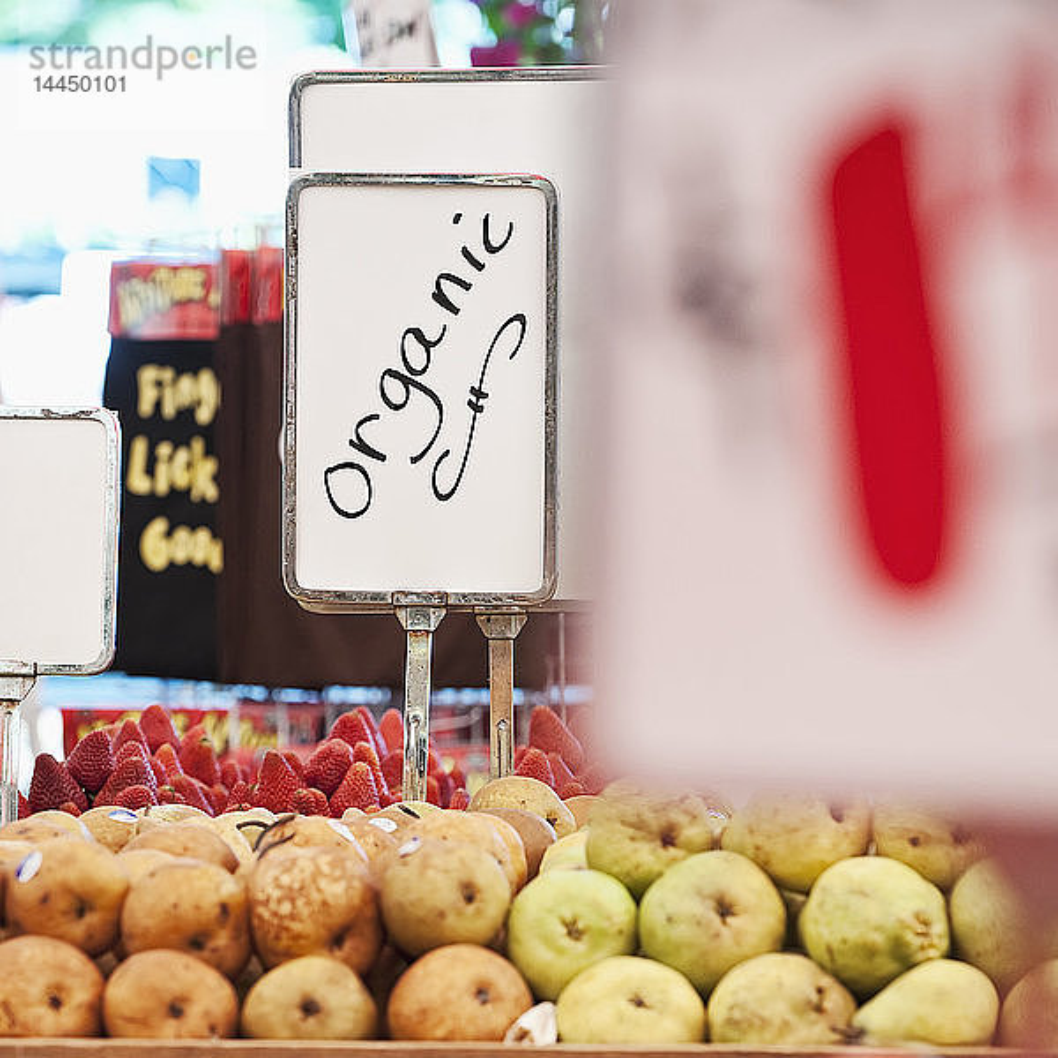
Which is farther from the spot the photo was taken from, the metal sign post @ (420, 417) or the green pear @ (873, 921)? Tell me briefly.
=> The metal sign post is the more distant one.
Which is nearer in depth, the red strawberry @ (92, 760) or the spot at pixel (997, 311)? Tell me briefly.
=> The spot at pixel (997, 311), I think.
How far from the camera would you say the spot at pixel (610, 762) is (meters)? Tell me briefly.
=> Close to 0.942 m.
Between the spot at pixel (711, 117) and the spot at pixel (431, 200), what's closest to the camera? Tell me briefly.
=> That's the spot at pixel (711, 117).
